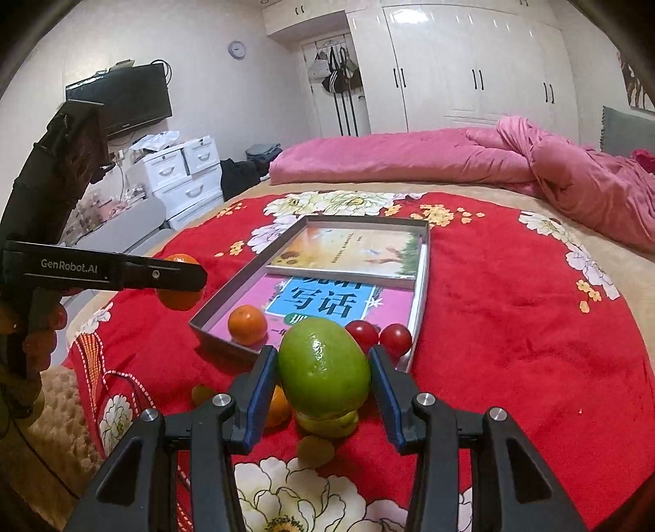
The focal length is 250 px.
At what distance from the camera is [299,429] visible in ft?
0.580

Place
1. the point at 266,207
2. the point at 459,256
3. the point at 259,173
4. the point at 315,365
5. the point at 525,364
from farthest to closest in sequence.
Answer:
the point at 259,173 → the point at 266,207 → the point at 459,256 → the point at 525,364 → the point at 315,365

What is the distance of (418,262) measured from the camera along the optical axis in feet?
1.024

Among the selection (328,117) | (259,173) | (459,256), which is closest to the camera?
(459,256)

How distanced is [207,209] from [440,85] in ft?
7.923

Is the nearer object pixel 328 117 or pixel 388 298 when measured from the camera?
pixel 388 298

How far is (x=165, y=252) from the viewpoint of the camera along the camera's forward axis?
492 mm

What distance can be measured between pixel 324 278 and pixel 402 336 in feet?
0.496

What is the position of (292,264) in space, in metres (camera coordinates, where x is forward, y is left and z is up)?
(0.346, 0.044, 0.029)

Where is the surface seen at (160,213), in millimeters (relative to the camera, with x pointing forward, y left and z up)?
(1133, 909, 405)

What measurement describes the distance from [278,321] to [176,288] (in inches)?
5.77

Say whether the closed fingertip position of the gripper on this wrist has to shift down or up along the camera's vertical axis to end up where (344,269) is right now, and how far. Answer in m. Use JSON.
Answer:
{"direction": "up", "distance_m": 0.057}

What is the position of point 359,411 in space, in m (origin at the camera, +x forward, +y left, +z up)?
(0.180, -0.028, -0.099)

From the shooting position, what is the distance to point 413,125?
82.25 inches

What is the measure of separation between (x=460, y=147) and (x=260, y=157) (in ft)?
6.237

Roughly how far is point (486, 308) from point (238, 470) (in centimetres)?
28.2

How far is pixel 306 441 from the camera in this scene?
156 mm

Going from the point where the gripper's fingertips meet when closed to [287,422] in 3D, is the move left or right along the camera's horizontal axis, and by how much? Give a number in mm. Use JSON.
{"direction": "left", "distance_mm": 32}

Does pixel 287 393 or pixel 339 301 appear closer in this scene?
pixel 287 393

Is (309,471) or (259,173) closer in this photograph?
(309,471)

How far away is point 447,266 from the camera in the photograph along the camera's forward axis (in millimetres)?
304

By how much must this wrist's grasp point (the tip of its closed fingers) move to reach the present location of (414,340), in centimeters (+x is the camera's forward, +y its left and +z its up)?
(5.8, -7.0, -0.7)

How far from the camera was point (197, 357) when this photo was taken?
0.243 metres

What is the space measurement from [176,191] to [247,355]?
146.2 cm

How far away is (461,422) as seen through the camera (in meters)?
0.066

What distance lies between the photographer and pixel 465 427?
0.064 metres

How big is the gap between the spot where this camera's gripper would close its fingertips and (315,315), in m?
0.144
